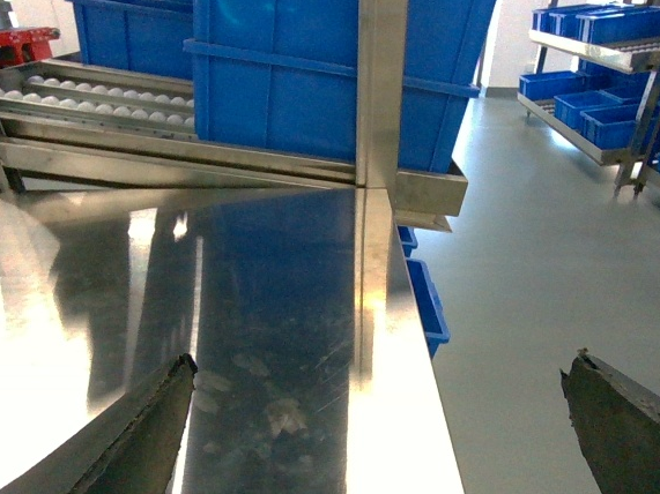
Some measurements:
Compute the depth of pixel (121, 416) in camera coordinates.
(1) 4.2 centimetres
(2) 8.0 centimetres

2

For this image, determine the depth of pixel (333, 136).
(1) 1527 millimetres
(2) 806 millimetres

2

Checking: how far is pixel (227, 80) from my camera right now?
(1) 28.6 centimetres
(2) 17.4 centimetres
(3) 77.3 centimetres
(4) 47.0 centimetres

3

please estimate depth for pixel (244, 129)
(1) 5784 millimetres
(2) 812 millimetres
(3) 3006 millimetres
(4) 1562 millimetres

2

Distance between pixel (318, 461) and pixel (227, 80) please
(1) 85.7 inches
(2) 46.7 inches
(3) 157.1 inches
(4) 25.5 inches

4

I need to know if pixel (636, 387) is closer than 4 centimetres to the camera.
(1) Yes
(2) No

2

